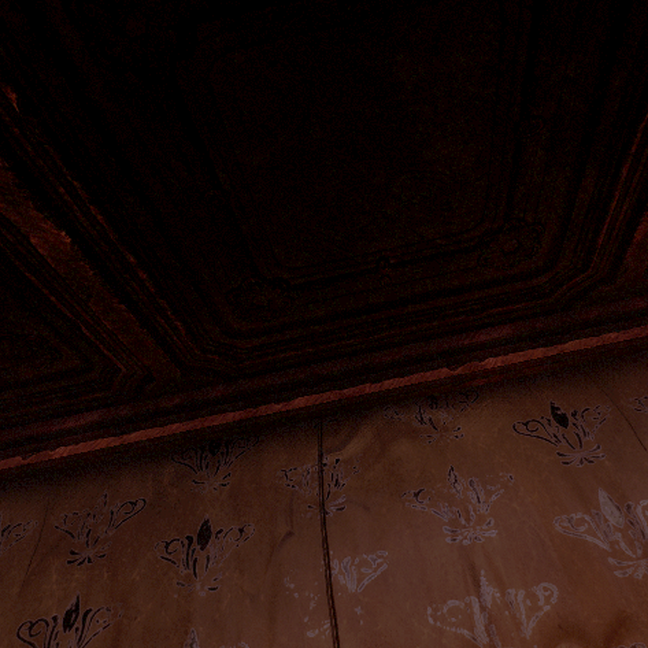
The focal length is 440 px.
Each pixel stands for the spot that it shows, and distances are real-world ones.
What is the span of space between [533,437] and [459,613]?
0.63 m

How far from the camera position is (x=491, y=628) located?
4.40 feet

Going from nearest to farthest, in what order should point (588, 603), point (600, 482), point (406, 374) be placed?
1. point (588, 603)
2. point (600, 482)
3. point (406, 374)

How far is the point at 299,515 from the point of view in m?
1.64

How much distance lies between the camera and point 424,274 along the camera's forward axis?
154cm

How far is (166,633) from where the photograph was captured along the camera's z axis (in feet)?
4.97

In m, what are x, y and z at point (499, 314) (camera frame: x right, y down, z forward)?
(0.72, -0.05, 1.77)

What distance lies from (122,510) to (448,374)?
137cm

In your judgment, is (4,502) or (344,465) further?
(4,502)

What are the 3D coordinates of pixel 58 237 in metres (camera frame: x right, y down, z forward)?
(-0.75, -0.25, 1.26)

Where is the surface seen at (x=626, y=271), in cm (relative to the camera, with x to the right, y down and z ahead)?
(118, -21, 165)

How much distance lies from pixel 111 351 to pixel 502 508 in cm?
150

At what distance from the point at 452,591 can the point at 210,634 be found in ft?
2.54

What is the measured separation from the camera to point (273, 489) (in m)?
1.72

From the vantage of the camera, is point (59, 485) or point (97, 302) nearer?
point (97, 302)

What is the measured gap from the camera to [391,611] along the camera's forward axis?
55.8 inches

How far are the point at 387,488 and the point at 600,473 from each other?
28.9 inches

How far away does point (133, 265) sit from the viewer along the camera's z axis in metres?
1.37

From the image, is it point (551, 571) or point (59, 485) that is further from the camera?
point (59, 485)

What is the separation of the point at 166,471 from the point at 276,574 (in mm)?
614

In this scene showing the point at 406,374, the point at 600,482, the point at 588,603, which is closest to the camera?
the point at 588,603

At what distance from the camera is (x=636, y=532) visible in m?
1.40

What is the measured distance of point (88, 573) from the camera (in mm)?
1679
